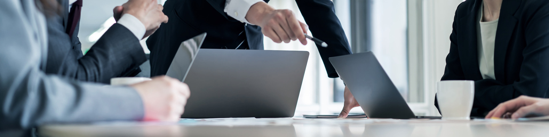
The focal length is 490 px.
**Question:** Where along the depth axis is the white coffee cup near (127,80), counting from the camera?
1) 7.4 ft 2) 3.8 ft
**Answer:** 2)

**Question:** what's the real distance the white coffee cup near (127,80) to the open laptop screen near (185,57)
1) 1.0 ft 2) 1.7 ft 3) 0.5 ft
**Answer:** 3)

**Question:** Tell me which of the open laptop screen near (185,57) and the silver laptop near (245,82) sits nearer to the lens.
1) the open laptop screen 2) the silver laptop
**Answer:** 1)

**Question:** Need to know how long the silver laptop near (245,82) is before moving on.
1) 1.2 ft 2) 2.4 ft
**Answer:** 1)

